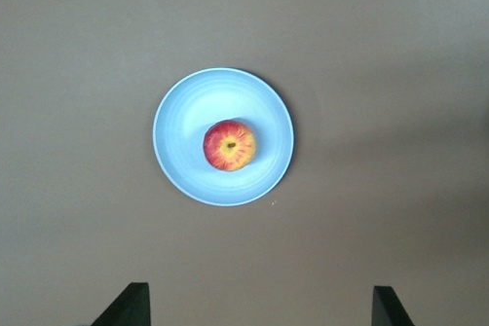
Along the gripper's pointing direction, the pale blue plate @ (x=190, y=171) lies ahead of the fingertips by 40.3 cm.
Looking down the gripper's axis, the fingertips are behind the red apple @ (x=229, y=143) by 33.7 cm.
Aligning the TCP with the pale blue plate @ (x=190, y=171) requires a shift to the left.
Relative to the gripper, the red apple @ (x=229, y=143) is on the left.
